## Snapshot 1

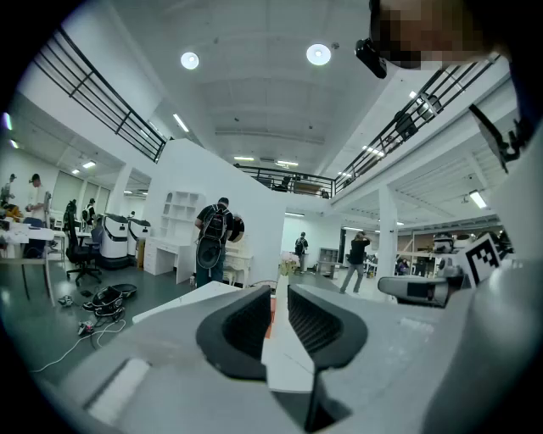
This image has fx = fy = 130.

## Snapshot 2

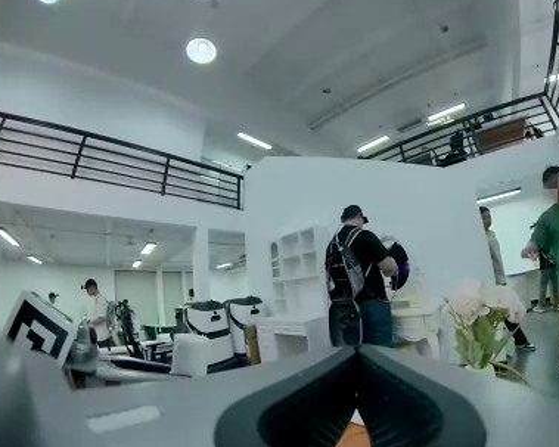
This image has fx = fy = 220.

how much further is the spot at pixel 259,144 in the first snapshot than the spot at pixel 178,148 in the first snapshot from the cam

Approximately 2.99 meters

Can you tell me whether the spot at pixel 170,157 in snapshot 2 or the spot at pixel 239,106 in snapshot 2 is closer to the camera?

The spot at pixel 170,157 in snapshot 2

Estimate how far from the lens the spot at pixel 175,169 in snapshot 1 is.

Approximately 2.68 meters

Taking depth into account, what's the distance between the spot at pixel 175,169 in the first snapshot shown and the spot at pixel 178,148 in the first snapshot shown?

Approximately 0.68 meters

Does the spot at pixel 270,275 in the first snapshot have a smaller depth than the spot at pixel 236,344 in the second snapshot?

Yep

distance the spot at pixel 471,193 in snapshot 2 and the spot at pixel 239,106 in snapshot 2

Approximately 5.24 meters

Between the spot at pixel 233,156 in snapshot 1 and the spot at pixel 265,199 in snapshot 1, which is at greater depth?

The spot at pixel 233,156 in snapshot 1

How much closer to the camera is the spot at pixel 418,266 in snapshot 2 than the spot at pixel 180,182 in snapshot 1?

0.76 meters

